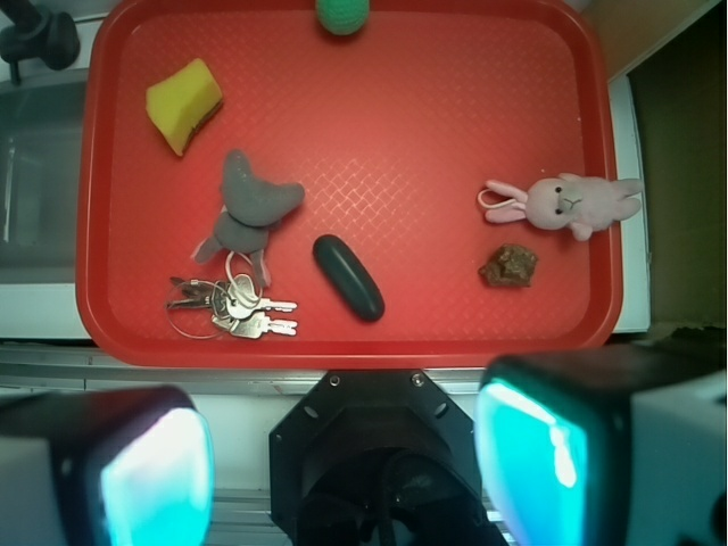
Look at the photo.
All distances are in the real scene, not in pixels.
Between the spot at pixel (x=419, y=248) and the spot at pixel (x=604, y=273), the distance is 15.0 cm.
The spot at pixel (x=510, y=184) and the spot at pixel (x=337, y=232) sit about 13.7 cm from each other.
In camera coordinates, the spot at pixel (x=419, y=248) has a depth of 28.9 cm.
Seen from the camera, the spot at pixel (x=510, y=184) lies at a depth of 28.3 cm.
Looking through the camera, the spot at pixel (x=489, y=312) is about 29.0 cm away.
